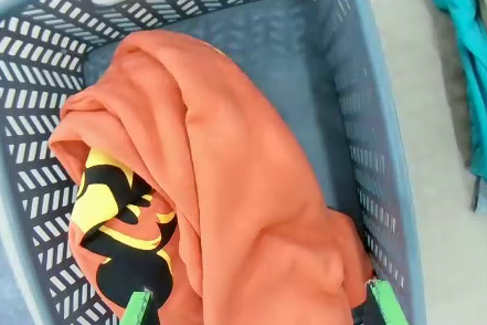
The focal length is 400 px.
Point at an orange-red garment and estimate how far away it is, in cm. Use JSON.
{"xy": [224, 211], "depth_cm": 22.5}
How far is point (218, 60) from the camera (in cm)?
24.9
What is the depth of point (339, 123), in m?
0.30
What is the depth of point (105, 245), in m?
0.22
